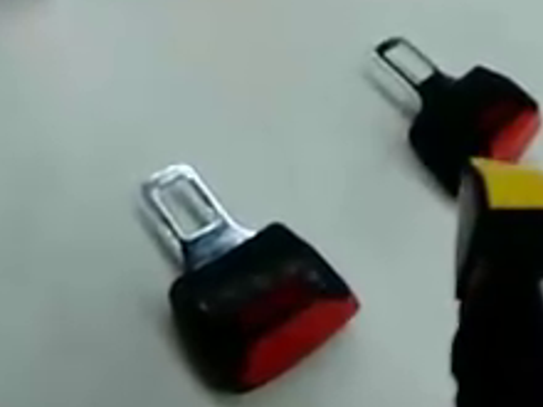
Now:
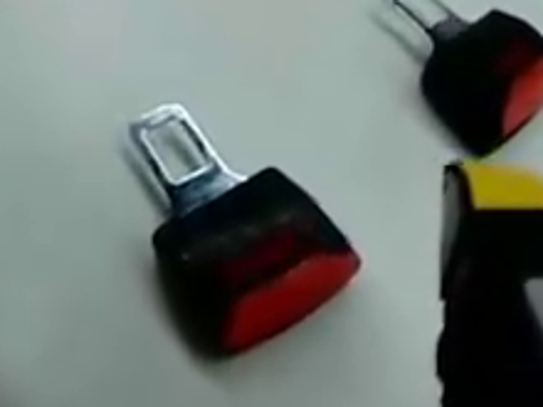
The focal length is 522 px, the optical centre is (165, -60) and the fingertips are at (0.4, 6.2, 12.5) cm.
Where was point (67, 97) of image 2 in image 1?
[77, 156]
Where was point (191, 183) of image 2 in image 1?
[202, 239]
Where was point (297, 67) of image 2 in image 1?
[293, 125]
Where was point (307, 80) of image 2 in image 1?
[303, 137]
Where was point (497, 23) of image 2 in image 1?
[480, 79]
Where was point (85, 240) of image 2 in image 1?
[99, 293]
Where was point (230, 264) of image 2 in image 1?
[245, 311]
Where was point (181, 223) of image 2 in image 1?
[195, 276]
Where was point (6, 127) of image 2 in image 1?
[18, 185]
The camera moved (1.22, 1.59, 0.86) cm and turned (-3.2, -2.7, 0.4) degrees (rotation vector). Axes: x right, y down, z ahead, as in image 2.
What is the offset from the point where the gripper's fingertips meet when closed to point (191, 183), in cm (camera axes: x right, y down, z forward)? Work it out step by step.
In image 1: (202, 239)
Lens distortion: too large to triangulate
Estimated depth ~ 16.1 cm
Right of the camera ~ 0.9 cm
Down from the camera ~ 8.2 cm
From the fingertips = (right, down, depth) - fingertips = (0.9, 8.2, 16.1) - (0.4, 6.2, 12.5) = (0.5, 2.0, 3.6) cm
Between the fingers? no
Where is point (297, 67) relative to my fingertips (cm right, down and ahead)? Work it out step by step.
In image 1: (293, 125)
Lens distortion: too large to triangulate
Estimated depth ~ 20.2 cm
Right of the camera ~ 5.3 cm
Down from the camera ~ 5.2 cm
From the fingertips = (right, down, depth) - fingertips = (5.3, 5.2, 20.2) - (0.4, 6.2, 12.5) = (4.9, -1.0, 7.7) cm
Between the fingers? no
